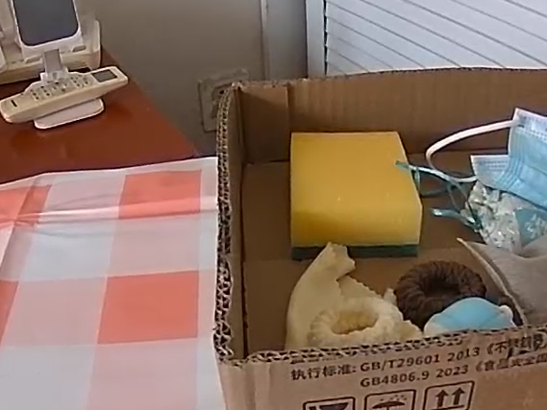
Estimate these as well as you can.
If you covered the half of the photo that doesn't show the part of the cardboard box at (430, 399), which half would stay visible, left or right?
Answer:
right
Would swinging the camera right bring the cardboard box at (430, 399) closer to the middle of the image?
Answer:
yes
